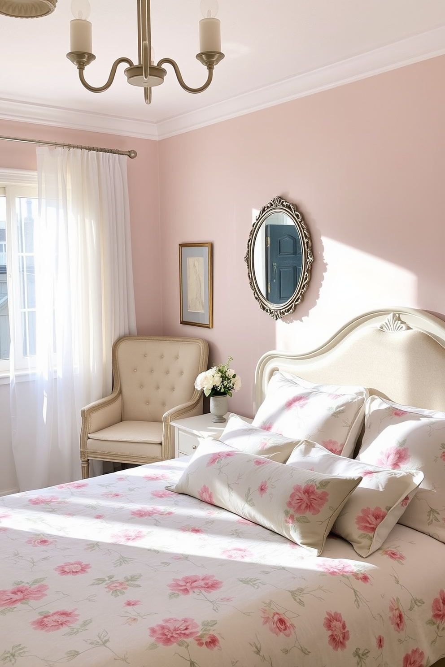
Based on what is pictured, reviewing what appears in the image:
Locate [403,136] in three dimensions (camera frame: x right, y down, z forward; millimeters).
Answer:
(852, -930, 2857)

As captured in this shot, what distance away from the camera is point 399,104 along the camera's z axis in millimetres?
2867

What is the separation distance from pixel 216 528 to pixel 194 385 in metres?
1.87

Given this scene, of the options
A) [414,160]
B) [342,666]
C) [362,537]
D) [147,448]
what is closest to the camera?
[342,666]

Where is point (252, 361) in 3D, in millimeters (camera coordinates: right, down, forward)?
(194, 183, 3885)

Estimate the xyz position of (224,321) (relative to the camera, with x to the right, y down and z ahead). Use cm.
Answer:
(2, -8, 410)

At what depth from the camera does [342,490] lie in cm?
214

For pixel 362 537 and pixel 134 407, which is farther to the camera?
pixel 134 407

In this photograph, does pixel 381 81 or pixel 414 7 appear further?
pixel 381 81

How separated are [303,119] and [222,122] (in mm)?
773

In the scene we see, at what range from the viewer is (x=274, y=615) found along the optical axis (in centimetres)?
174

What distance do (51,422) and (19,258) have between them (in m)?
1.12

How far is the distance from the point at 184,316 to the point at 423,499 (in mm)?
2565

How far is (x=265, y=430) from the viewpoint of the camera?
2.94m

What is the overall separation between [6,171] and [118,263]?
95 cm

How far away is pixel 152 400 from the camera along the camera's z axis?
4.32 m

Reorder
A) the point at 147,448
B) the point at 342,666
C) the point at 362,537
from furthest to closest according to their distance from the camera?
1. the point at 147,448
2. the point at 362,537
3. the point at 342,666

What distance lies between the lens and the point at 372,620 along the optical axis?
1.84 metres

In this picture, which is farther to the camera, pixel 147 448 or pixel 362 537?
pixel 147 448

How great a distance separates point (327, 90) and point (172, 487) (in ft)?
7.20

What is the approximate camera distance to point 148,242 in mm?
4633

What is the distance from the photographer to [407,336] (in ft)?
9.17

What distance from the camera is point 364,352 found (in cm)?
301
